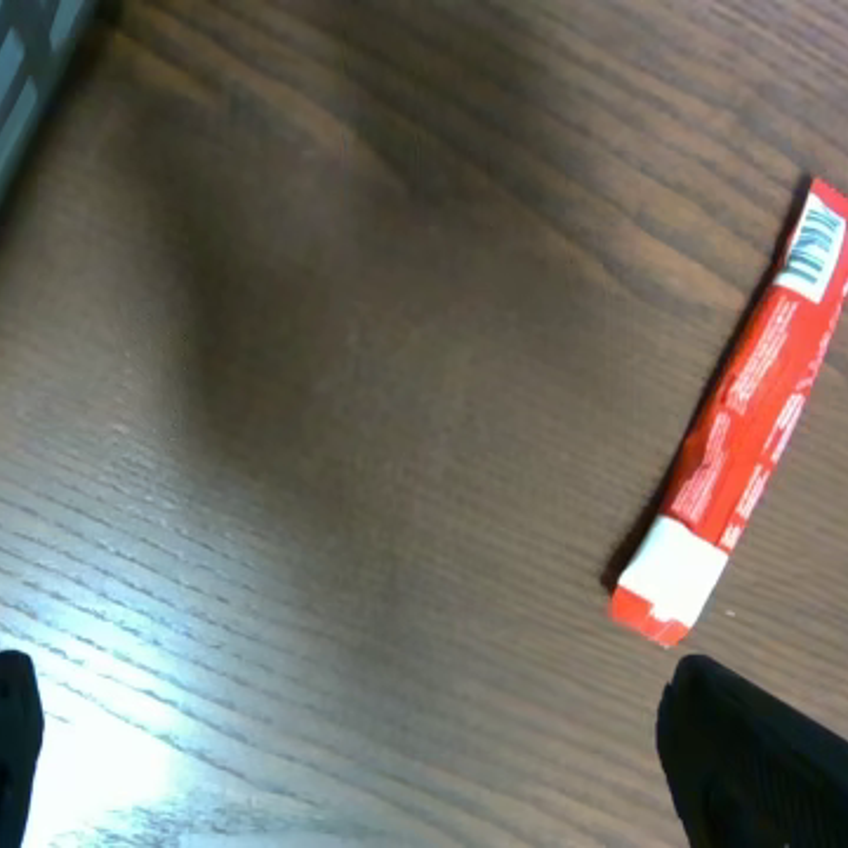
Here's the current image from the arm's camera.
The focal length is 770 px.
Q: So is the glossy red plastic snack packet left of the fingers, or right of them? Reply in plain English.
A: For alignment with the glossy red plastic snack packet, the direction of travel is right.
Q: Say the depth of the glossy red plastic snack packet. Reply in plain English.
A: The distance from the camera to the glossy red plastic snack packet comes out to 0.236 metres.
